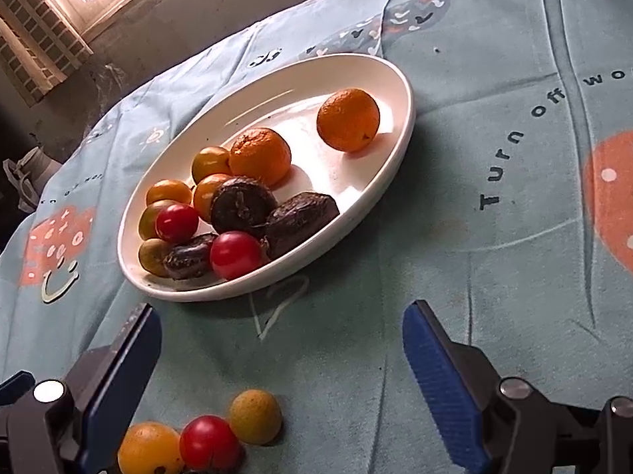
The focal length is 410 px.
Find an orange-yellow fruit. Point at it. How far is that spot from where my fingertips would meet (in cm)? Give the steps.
Where the fingertips would meet: at (288, 316), depth ≈ 12.9 cm
Orange-yellow fruit: at (347, 121), depth ≈ 26.1 cm
Forward = object depth − fingertip depth = 26.1 − 12.9 = 13.2 cm
Right of the fingertips ≈ 4.0 cm
Down from the fingertips ≈ -9.0 cm
Total distance = √(forward² + right² + down²) = √(13.2² + 4.0² + (-9.0)²) = 16.5 cm
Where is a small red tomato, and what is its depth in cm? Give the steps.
Location: (236, 252)
Edge pixels: (210, 262), (260, 245)
Size in the image = √((260 − 210)² + (262 − 245)²) = 53 px
Actual size ≈ 3.2 cm
Distance = focal length × actual size ÷ size in the image = 410 × 3.2 ÷ 53 = 24.8 cm
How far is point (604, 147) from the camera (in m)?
0.164
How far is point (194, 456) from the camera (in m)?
0.163
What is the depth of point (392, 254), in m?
0.210
